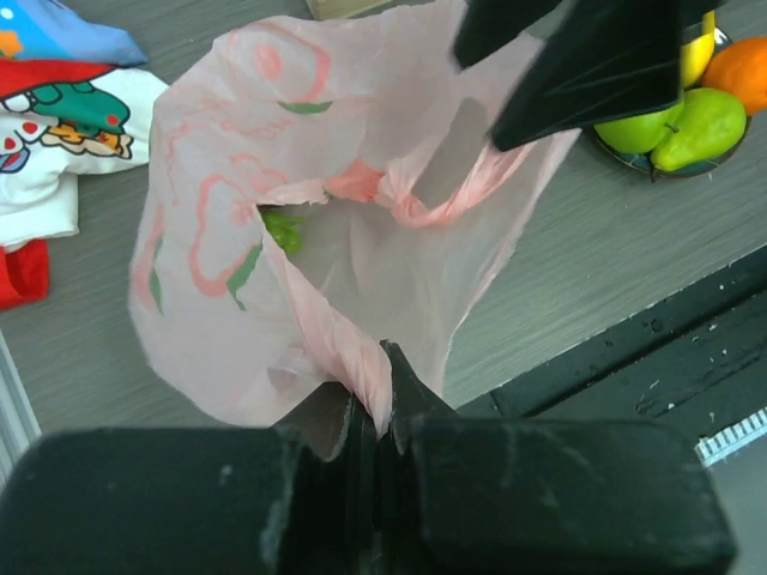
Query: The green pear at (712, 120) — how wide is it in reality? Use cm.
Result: Maybe 6.0 centimetres.
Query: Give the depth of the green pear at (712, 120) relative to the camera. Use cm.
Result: I'd say 45.6 centimetres.
